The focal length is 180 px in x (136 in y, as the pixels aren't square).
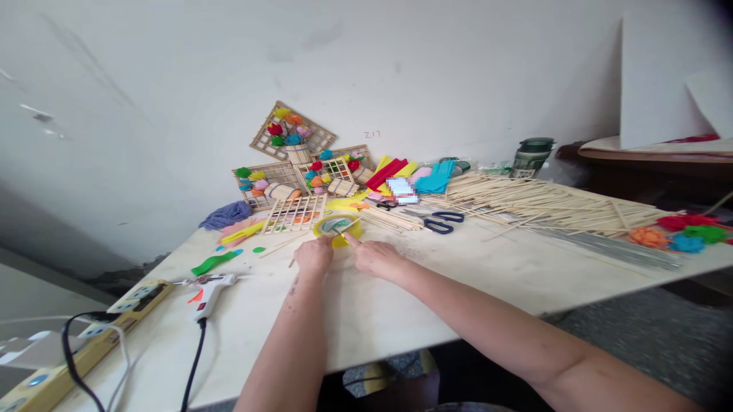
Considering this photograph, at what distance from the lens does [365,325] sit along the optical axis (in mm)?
267

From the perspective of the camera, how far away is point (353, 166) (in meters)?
0.676

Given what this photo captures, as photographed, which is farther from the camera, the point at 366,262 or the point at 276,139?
the point at 276,139

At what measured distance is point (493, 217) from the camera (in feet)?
1.476

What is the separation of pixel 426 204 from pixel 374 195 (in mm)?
180

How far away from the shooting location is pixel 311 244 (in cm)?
36.1

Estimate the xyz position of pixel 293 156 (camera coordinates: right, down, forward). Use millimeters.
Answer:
(-248, -234, 664)

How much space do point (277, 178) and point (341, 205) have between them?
1.004ft

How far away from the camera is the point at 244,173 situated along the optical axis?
65.8 centimetres

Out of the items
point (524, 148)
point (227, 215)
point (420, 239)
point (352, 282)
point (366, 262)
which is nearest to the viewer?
point (366, 262)

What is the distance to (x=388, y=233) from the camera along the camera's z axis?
0.460 metres

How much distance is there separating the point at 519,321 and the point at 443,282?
0.088 meters

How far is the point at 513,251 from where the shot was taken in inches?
13.81

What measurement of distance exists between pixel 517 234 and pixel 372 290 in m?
0.351

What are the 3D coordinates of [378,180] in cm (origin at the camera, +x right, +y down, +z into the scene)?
(6.6, -11.4, 64.9)

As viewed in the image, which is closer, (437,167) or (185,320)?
(185,320)

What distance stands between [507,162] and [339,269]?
31.42 inches

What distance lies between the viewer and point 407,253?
38.8cm

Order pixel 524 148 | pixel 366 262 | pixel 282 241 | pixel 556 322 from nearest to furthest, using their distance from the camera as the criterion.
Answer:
1. pixel 366 262
2. pixel 282 241
3. pixel 524 148
4. pixel 556 322

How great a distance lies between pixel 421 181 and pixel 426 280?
50.3cm

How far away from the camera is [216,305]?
341 mm

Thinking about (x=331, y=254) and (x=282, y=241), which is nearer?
(x=331, y=254)

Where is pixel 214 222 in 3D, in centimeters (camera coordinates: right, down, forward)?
(-51.6, 8.7, 63.3)
